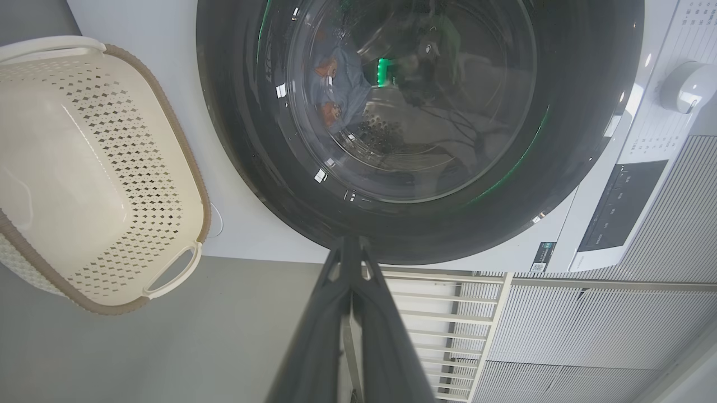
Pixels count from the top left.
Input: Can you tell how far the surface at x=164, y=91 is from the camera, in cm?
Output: 36.0 cm
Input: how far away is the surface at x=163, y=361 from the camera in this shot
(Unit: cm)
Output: 47.9 cm
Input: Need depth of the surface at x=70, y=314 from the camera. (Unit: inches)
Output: 13.2 in
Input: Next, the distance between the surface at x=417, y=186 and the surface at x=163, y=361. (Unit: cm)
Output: 54.9 cm
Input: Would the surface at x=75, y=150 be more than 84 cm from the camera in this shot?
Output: No
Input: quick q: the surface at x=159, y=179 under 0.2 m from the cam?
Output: No
